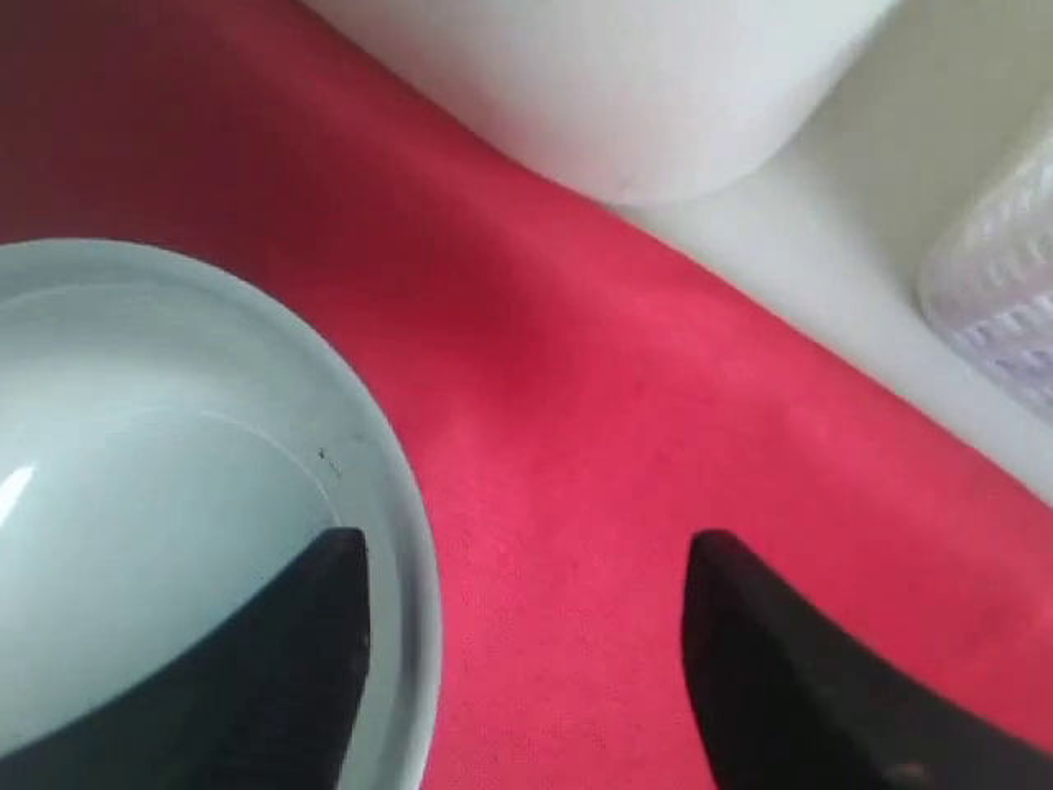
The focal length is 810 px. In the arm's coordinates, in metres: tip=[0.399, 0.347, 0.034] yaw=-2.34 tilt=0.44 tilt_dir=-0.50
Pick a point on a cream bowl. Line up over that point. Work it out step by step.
Cream bowl: at (148, 494)
Spot straight below the gripper: (555, 540)
Gap right in the image ≈ -0.085 m
Gap up in the image ≈ 0.008 m
Image right, in the arm's axes = (cos(yaw), sin(yaw)) = (cos(-2.34), sin(-2.34)) = (-0.696, -0.718)
Image up, in the arm's axes = (-sin(yaw), cos(yaw)) = (0.718, -0.696)
Move = gap right * image right + gap up * image up = -0.085 * (-0.696, -0.718) + 0.008 * (0.718, -0.696) = (0.065, 0.055) m
New position = tip + move = (0.399, 0.347) + (0.065, 0.055) = (0.464, 0.402) m
Length of the move = sqrt(0.065^2 + 0.055^2) = 0.085 m
Lined up to begin with (within 0.02 m)? 0.085 >= 0.02, so no
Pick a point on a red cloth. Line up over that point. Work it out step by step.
Red cloth: at (626, 412)
Spot straight below the gripper: (555, 540)
Gap right in the image ≈ 0.015 m
Gap up in the image ≈ 0.027 m
Image right, in the arm's axes = (cos(yaw), sin(yaw)) = (cos(-2.34), sin(-2.34)) = (-0.696, -0.718)
Image up, in the arm's axes = (-sin(yaw), cos(yaw)) = (0.718, -0.696)
Move = gap right * image right + gap up * image up = 0.015 * (-0.696, -0.718) + 0.027 * (0.718, -0.696) = (0.009, -0.030) m
New position = tip + move = (0.399, 0.347) + (0.009, -0.030) = (0.408, 0.317) m
Length of the move = sqrt(0.009^2 + (-0.030)^2) = 0.031 m
Lined up to begin with (within 0.02 m)? 0.031 >= 0.02, so no
